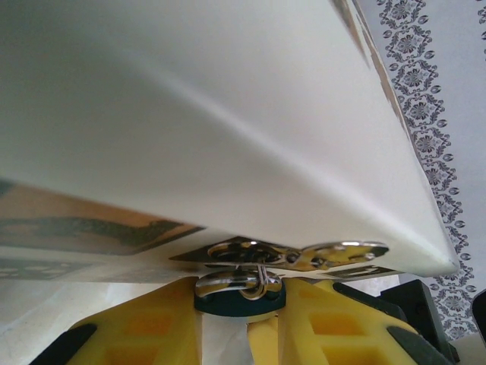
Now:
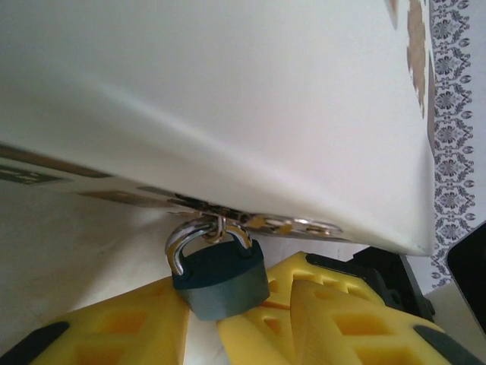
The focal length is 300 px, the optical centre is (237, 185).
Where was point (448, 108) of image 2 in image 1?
[423, 118]
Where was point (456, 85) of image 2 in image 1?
[427, 95]
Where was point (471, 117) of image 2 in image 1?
[446, 125]
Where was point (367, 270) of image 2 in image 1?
moved
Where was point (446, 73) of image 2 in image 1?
[417, 85]
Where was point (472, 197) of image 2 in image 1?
[459, 204]
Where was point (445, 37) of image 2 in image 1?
[410, 51]
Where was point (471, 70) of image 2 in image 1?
[439, 80]
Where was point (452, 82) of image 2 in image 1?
[423, 93]
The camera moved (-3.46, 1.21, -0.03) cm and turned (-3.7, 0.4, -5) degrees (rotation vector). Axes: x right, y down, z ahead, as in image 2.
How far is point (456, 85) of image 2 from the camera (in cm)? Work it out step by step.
Same point in image 1: (427, 95)
Lens distortion: small
With the camera's turn undone = (427, 95) rotated by (3.7, -0.4, 5) degrees = (436, 91)
Shift in x = 436 - 456 = -20 px
Pixels from centre = 436 - 237 = 199 px
Depth = (focal length * move right - pixels from centre * move ahead) / shift = (300 * (-3.46) - 199 * (-0.03)) / (-20) = (-1038 - (-5.97)) / (-20) = -1032.03 / (-20) = 51.6 cm
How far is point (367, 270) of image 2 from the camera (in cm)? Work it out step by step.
Same point in image 1: it moved, so can't triangulate
Depth by eye ~ 12.8 cm
